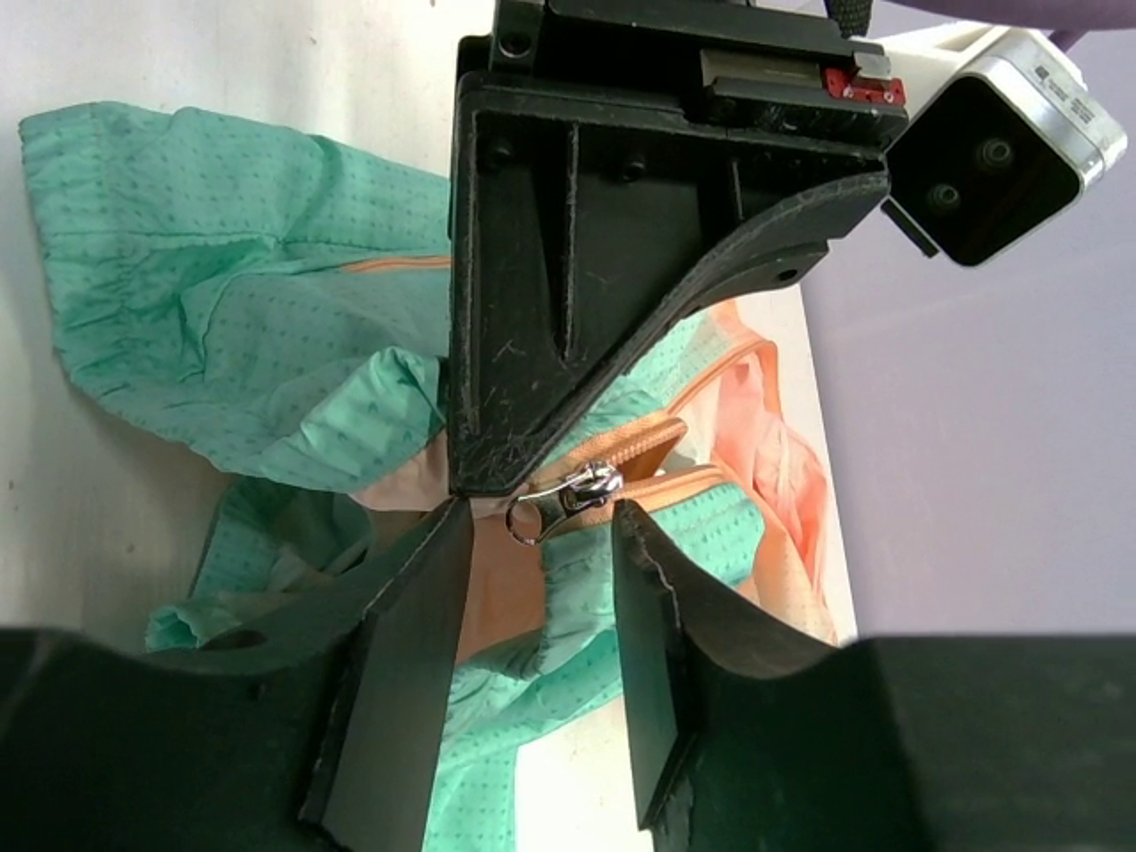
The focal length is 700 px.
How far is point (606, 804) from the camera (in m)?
0.369
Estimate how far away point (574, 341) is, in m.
0.148
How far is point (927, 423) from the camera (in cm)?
66.0
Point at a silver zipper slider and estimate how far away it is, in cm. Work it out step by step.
Pixel: (590, 489)
Edges: (509, 531), (615, 468)
Span in the image = sqrt((615 - 509)^2 + (531 - 468)^2) = 123 px
Real span ≈ 2.7 cm
Depth = focal length * real span / span in the image = 700 * 2.7 / 123 = 15.4 cm
